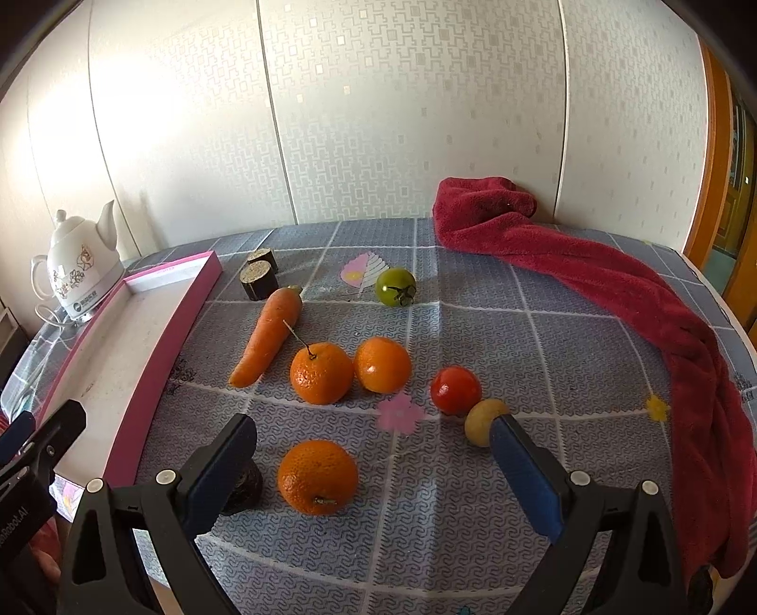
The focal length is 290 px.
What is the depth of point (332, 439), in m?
0.165
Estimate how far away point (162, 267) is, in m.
0.314
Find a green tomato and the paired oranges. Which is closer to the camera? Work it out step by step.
Green tomato: at (395, 286), depth ≈ 22.5 cm
Paired oranges: at (350, 372), depth ≈ 17.5 cm
Compare the depths: 17.5 < 22.5
Answer: paired oranges
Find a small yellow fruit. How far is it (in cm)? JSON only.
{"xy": [483, 419], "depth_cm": 14.1}
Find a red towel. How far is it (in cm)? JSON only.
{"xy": [615, 303], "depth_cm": 20.1}
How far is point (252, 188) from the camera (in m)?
0.373
